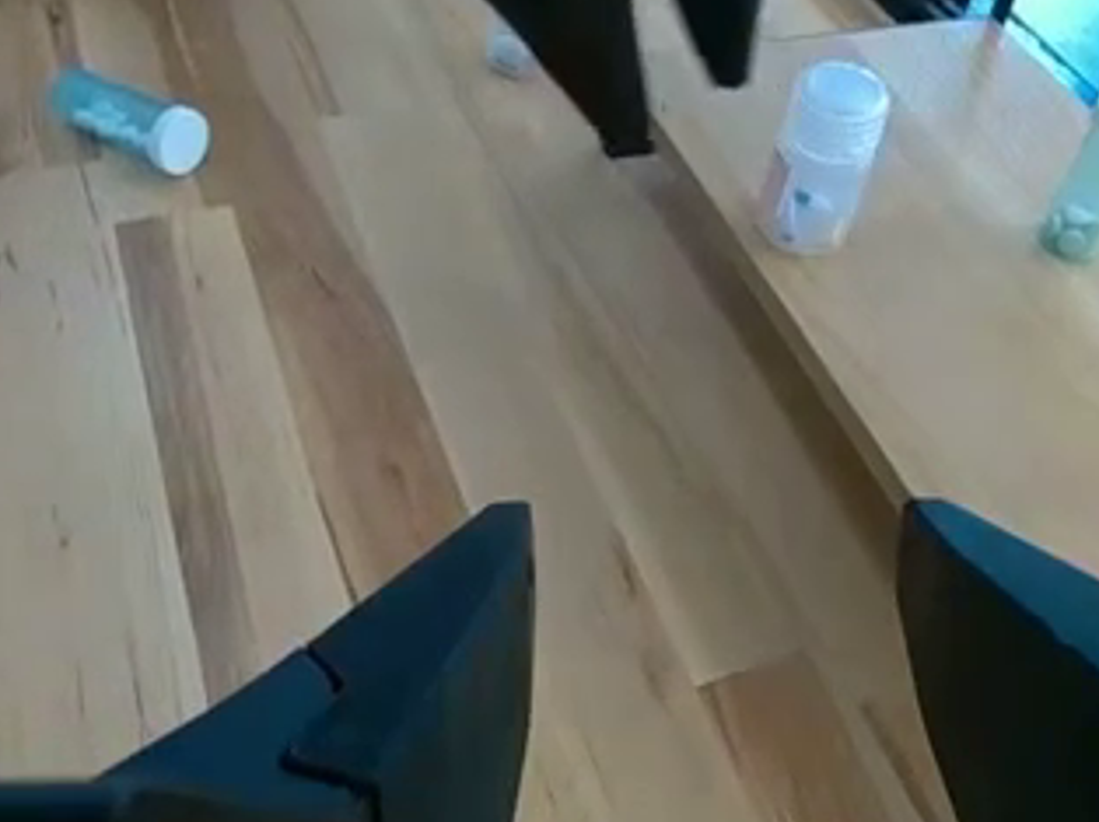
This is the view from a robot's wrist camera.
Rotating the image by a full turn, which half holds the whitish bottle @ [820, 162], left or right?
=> Right
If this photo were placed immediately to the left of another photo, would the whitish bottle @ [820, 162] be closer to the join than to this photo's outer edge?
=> Yes
